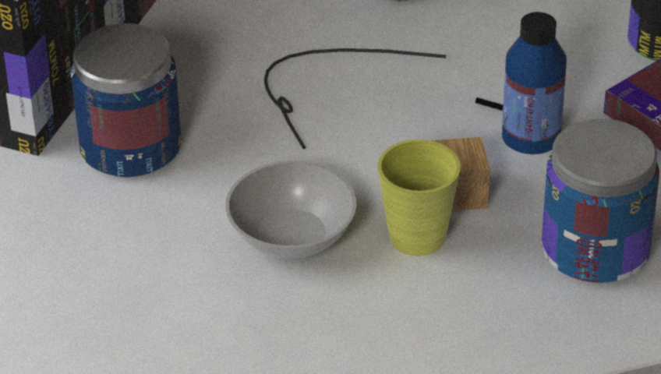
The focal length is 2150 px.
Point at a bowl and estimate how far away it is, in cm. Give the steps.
Position in the image: (291, 208)
Edge pixels: (225, 209), (355, 209)
Size in pixels = 355 − 225 = 130 px
Real size ≈ 10.6 cm
Distance from the camera = focal length × real size / size in pixels = 2150 × 10.6 / 130 = 175.3 cm
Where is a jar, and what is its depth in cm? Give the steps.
Position in the image: (600, 200)
Edge pixels: (595, 282), (606, 119)
Size in pixels = √((606 − 595)² + (282 − 119)²) = 163 px
Real size ≈ 13.1 cm
Distance from the camera = focal length × real size / size in pixels = 2150 × 13.1 / 163 = 172.8 cm
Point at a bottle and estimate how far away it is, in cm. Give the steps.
Position in the image: (534, 86)
Edge pixels: (504, 81), (565, 84)
Size in pixels = √((565 − 504)² + (84 − 81)²) = 61 px
Real size ≈ 5.1 cm
Distance from the camera = focal length × real size / size in pixels = 2150 × 5.1 / 61 = 179.8 cm
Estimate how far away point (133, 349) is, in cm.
168.6
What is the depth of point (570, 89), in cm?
192.4
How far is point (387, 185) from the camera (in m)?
1.716
